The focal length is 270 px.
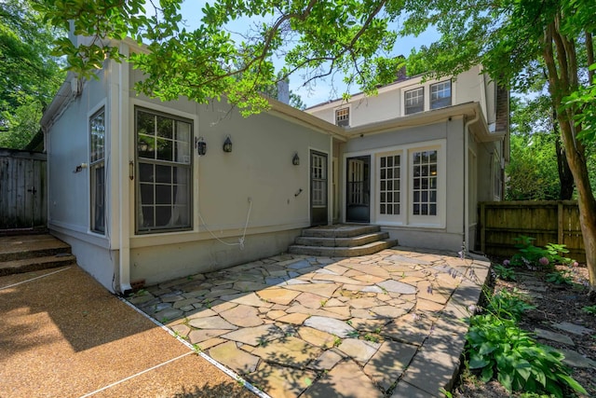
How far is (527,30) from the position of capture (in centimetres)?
346

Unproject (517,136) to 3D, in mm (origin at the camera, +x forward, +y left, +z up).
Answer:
(18219, -14557, 4141)

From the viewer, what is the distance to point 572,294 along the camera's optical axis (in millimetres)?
4309

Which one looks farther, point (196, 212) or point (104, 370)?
point (196, 212)

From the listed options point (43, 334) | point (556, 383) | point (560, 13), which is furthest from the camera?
point (560, 13)

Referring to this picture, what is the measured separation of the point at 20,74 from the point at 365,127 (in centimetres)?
1186

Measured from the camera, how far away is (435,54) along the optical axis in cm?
677

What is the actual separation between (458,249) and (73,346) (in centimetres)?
690

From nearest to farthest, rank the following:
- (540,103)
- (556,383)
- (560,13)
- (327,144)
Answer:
(556,383), (560,13), (327,144), (540,103)

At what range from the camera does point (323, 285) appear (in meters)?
4.12

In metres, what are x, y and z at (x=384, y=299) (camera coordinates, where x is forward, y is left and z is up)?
(3.55, -1.11, -1.30)

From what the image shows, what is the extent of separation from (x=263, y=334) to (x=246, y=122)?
4136 mm

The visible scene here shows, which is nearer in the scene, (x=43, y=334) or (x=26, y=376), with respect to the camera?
(x=26, y=376)

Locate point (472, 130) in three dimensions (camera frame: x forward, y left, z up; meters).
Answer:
(6.98, -4.44, 1.75)

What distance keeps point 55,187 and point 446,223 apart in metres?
9.56

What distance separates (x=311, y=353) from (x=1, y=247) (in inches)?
257

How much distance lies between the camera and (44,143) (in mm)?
7953

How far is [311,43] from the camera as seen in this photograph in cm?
362

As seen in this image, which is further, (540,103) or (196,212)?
(540,103)

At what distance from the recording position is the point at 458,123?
20.7 feet

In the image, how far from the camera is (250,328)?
9.24ft

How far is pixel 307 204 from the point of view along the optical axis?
723 cm

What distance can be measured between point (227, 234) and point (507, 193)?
1432cm
